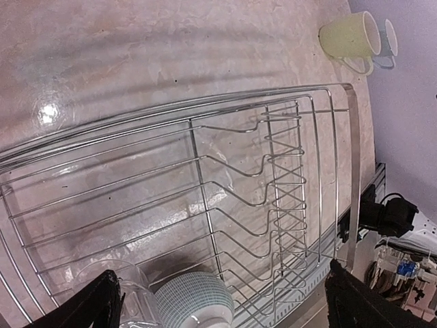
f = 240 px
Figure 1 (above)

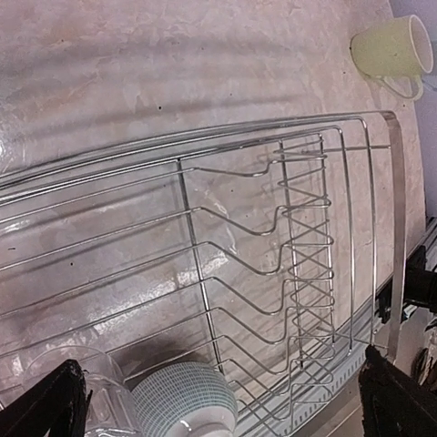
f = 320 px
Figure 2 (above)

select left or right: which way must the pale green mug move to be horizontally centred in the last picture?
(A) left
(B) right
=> (A) left
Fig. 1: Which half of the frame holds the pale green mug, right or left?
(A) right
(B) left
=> (A) right
